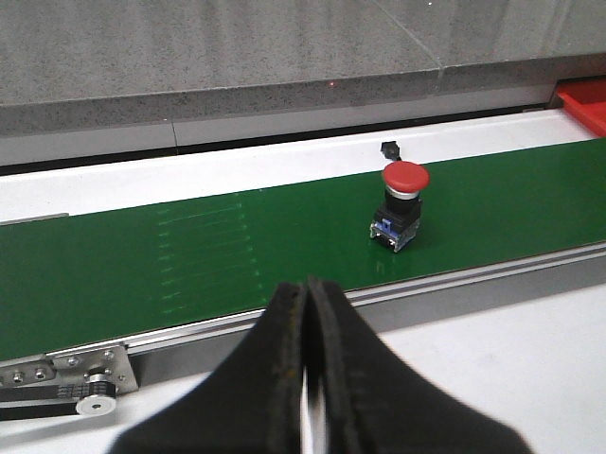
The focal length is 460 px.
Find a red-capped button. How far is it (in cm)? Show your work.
Pixel: (402, 175)
Edges: (383, 176), (429, 176)
Apparent span = 429 - 383 = 46 px
Real span ≈ 3.7 cm
Distance from the camera = focal length * real span / apparent span = 460 * 3.7 / 46 = 37.0 cm
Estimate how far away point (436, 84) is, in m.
0.657
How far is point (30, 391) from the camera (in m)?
0.328
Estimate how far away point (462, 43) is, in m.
0.706
